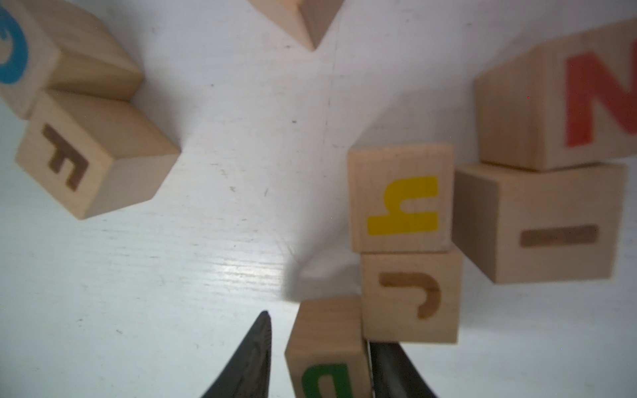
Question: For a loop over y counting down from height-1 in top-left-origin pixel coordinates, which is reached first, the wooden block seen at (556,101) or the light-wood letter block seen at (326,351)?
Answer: the light-wood letter block

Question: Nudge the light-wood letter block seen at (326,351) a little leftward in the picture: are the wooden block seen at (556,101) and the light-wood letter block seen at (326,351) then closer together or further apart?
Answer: further apart

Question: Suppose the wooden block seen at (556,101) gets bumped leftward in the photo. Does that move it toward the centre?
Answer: yes

